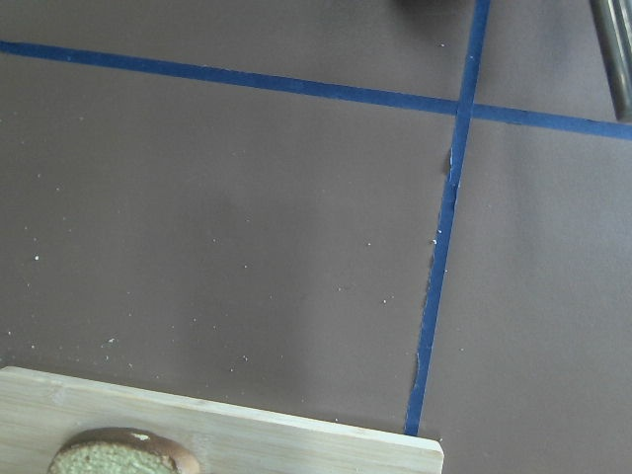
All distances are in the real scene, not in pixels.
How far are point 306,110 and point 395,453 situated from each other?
0.255m

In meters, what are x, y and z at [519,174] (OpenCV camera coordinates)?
(0.144, -0.044, 0.324)

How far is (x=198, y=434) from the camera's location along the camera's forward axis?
13.06 inches

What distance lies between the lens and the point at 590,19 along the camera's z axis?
317mm

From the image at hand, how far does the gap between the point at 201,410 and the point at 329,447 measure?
0.096 meters

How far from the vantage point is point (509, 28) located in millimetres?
320

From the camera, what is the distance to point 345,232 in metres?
0.333

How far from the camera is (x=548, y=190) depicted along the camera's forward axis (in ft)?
1.063

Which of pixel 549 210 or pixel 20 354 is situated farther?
pixel 20 354

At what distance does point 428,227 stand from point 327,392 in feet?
0.468

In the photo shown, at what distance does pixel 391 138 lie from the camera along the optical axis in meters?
0.328

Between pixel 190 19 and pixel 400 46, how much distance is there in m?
0.153

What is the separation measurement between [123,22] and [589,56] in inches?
13.12

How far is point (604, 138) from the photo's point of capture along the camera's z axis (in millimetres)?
320

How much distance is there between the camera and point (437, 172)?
32.7 cm

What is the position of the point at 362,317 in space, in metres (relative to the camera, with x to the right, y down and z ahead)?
(0.034, 0.060, 0.336)

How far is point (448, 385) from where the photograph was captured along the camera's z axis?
1.099ft

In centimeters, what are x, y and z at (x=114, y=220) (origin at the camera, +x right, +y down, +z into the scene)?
(-15.2, -1.1, 34.2)

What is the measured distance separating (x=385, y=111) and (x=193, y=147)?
0.142 meters

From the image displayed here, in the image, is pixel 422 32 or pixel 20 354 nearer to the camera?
pixel 422 32
